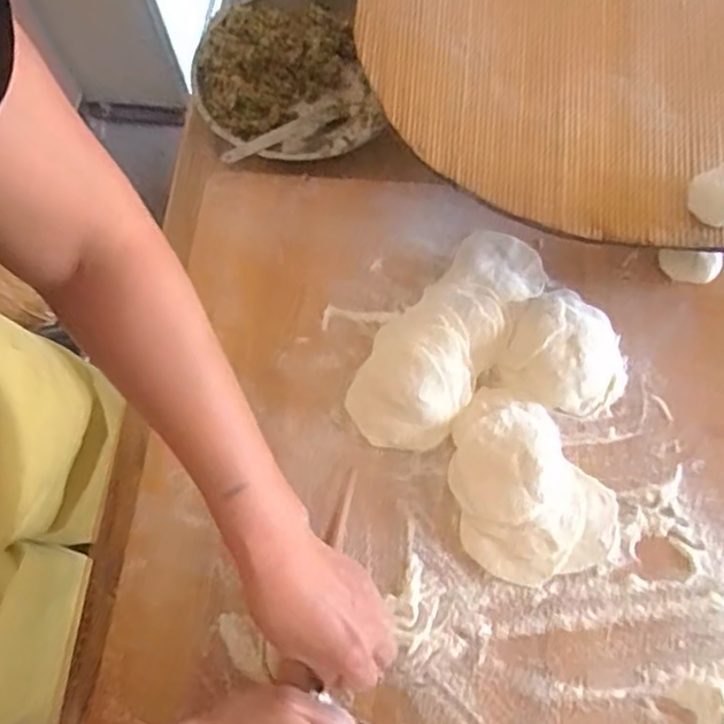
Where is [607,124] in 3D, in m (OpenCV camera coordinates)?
(0.200, -0.194, 0.582)

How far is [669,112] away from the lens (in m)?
0.582

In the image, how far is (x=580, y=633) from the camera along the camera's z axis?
1.765ft

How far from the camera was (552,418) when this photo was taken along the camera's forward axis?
59.5 cm

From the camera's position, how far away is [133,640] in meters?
0.549

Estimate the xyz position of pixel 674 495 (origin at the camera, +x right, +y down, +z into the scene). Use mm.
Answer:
(249, 107, 570)

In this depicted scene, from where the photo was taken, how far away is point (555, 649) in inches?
21.05

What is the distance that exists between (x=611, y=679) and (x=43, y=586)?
1.709 feet

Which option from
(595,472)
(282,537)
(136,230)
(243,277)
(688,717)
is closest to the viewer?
(136,230)

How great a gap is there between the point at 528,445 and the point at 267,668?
0.261m

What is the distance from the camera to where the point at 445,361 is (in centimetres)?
59.3

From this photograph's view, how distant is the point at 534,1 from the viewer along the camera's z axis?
0.634 m

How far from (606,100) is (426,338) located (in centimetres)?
24.5

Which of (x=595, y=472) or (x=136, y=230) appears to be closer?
(x=136, y=230)

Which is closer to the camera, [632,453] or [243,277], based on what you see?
[632,453]

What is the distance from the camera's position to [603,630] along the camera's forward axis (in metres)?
0.538

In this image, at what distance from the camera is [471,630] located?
54.4 centimetres

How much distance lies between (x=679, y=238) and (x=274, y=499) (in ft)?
1.168

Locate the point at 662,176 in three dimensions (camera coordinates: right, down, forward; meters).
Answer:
(0.232, -0.144, 0.552)

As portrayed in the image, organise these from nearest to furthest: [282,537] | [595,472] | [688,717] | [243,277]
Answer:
[282,537], [688,717], [595,472], [243,277]

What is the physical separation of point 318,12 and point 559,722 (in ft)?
2.300

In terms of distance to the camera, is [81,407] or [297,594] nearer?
[297,594]

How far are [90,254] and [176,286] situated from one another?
5.1 cm
